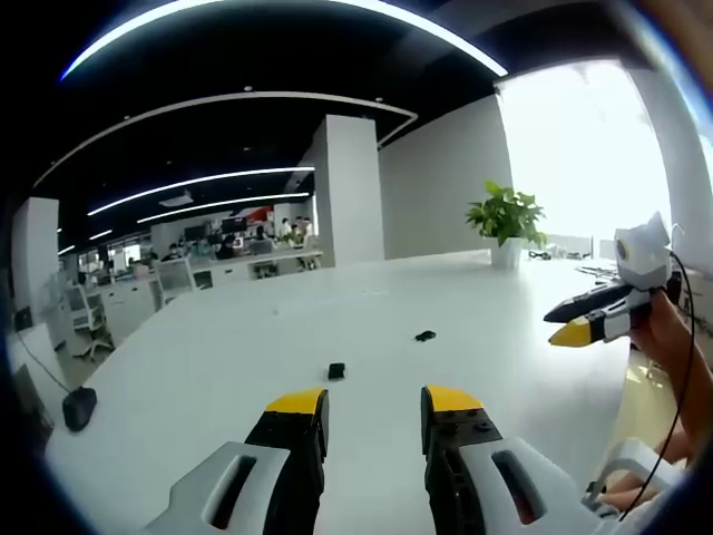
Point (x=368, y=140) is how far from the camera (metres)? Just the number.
2.63
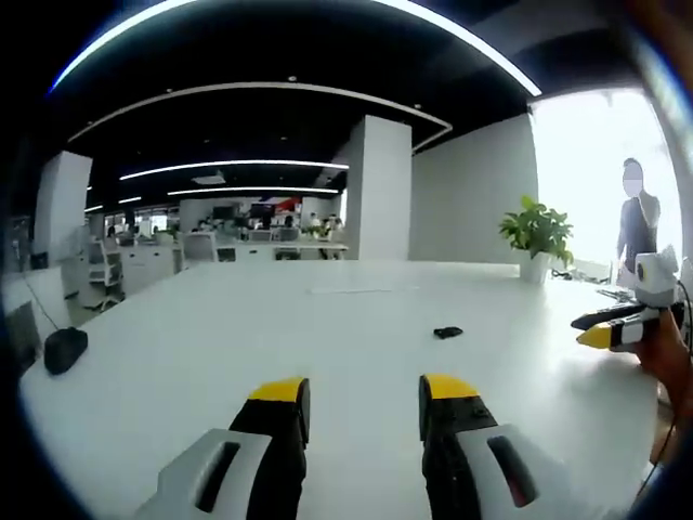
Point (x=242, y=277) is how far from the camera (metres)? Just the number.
0.61
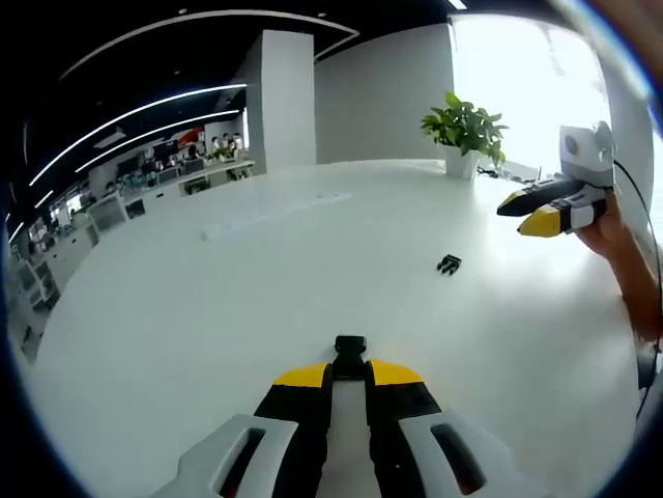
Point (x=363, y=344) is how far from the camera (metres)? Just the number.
0.13
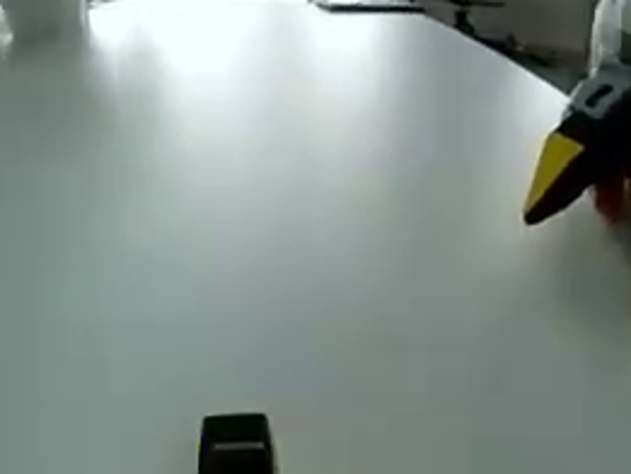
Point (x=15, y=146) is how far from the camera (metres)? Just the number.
0.32
